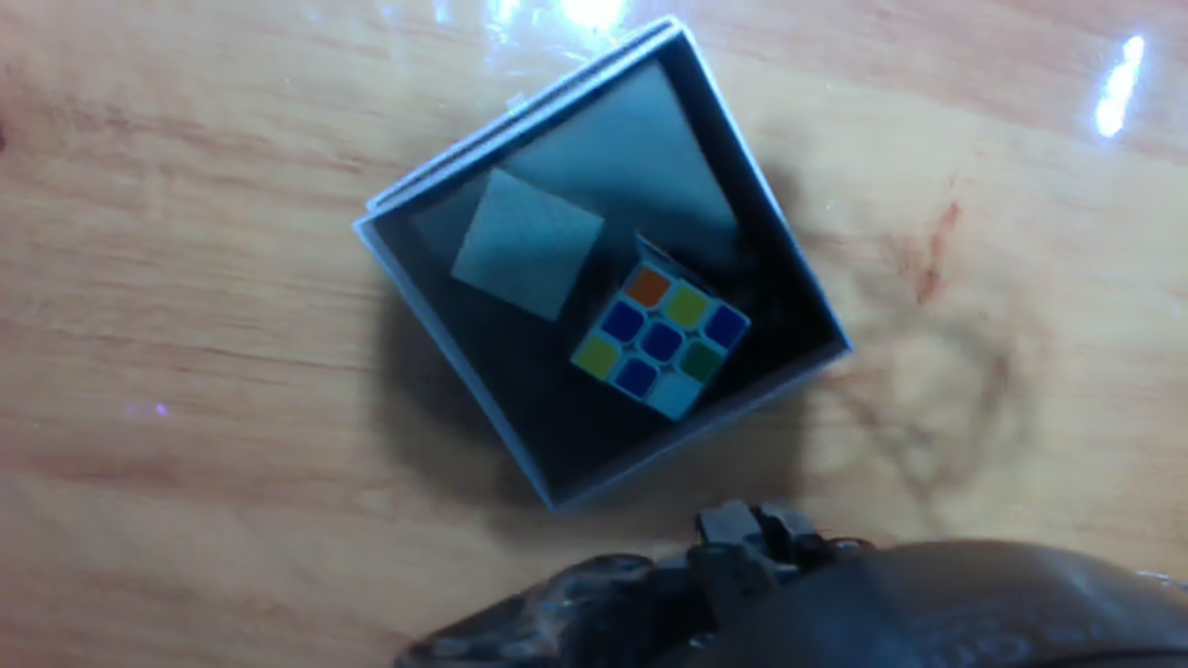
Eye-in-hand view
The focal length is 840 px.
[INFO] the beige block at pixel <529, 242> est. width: 48 mm.
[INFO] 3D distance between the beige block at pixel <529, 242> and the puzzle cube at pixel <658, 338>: 67 mm.
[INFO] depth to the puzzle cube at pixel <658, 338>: 351 mm.
